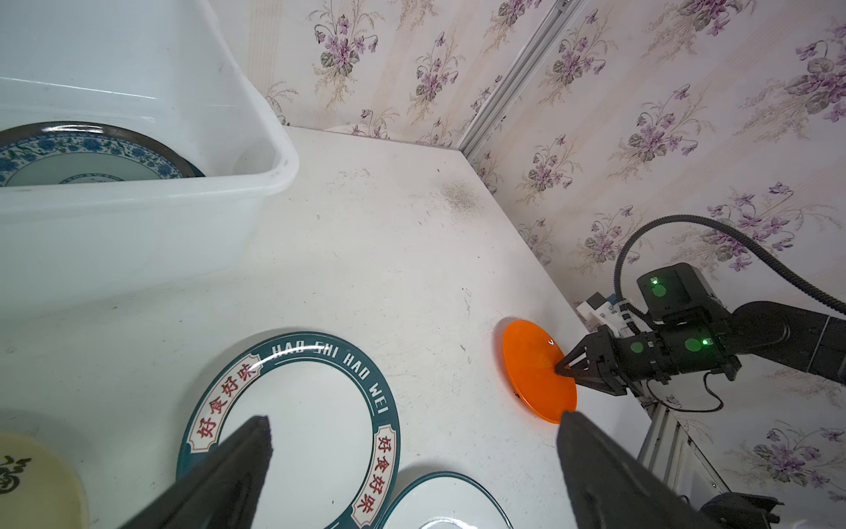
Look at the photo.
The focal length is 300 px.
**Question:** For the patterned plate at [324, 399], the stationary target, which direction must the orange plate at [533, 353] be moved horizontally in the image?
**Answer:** left

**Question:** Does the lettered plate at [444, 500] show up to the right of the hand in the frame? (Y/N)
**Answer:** Y

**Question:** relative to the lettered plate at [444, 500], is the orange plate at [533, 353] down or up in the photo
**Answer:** up

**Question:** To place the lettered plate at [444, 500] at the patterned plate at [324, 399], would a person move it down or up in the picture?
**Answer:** up

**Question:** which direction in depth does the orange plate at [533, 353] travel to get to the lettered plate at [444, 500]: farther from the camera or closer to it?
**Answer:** closer

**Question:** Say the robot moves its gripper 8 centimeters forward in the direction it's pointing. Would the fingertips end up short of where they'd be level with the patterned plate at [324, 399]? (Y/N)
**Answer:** Y

